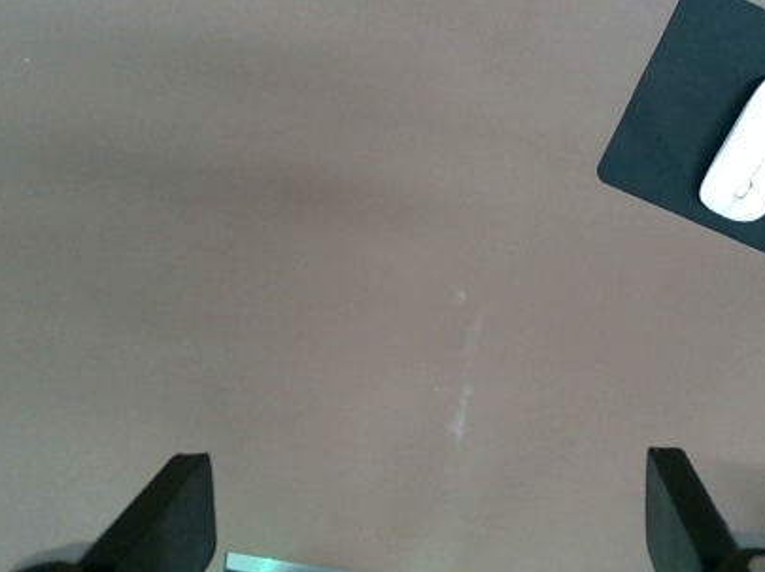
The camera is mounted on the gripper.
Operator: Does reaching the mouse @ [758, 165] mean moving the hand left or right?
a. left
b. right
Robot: b. right
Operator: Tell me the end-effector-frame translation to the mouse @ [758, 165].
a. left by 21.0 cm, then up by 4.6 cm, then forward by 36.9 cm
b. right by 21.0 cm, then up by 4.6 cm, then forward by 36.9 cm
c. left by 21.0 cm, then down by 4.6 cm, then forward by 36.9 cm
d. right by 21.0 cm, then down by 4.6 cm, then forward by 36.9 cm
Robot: b. right by 21.0 cm, then up by 4.6 cm, then forward by 36.9 cm
